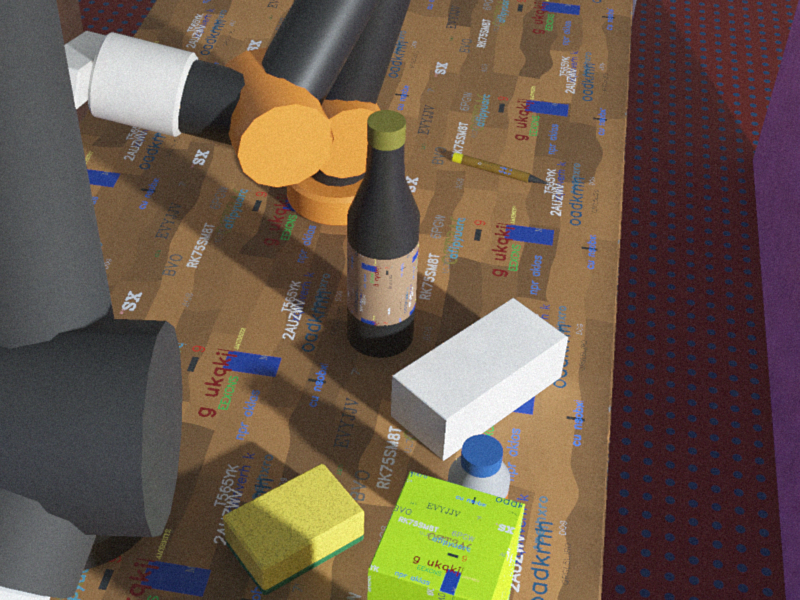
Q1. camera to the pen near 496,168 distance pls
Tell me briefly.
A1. Somewhere near 49.6 inches.

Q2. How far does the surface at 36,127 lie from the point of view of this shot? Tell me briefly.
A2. Estimated at 22.0 inches.

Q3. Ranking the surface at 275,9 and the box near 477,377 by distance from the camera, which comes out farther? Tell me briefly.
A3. the surface at 275,9

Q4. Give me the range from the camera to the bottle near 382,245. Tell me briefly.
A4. 38.5 inches.

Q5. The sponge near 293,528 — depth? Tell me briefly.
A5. About 35.1 inches from the camera.

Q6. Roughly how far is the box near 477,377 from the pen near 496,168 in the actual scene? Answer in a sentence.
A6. The distance is about 13.4 inches.

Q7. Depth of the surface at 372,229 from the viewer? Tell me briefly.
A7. Maybe 38.3 inches.

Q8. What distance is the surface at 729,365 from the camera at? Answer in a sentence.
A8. That's 82.8 inches.

